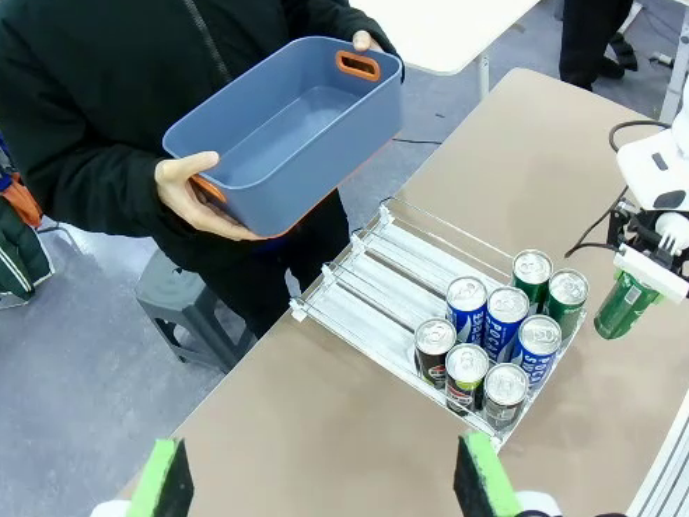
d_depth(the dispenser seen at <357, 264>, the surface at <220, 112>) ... 0.190 m
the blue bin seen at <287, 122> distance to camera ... 0.696 m
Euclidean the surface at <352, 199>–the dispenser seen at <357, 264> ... 1.331 m
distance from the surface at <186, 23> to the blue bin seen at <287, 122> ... 0.201 m
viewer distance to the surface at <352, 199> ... 2.130 m
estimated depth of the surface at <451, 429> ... 0.647 m
